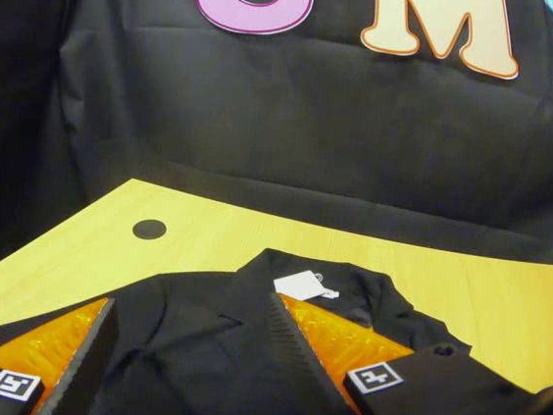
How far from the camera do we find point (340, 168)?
682mm

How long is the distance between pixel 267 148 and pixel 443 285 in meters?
0.47

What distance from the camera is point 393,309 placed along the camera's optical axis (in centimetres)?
35.1

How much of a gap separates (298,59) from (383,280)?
0.48m

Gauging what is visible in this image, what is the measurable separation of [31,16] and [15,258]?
0.65 meters

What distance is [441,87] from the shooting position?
546 mm

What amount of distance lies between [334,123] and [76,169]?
717 millimetres

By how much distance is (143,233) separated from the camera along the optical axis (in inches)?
17.57

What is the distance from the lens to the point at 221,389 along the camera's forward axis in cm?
24.3

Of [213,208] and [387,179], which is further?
[387,179]

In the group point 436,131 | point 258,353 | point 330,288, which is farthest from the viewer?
point 436,131

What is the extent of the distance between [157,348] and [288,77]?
23.05 inches

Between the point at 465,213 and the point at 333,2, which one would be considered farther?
the point at 465,213

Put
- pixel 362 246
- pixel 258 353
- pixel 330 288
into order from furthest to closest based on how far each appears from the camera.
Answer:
pixel 362 246, pixel 330 288, pixel 258 353

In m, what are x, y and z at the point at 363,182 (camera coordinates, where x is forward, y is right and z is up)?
(0.687, 0.191, 0.058)

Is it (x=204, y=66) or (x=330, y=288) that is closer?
(x=330, y=288)

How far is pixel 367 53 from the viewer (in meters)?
0.55

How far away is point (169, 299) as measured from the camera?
0.33m

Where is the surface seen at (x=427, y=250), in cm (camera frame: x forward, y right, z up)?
(51.6, 26.9, -8.5)

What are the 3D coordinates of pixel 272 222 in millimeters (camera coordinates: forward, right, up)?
(537, -6, -27)

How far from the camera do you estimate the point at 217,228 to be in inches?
19.58

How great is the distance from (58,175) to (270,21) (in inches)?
27.84

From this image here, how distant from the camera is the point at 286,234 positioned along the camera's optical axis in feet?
1.67
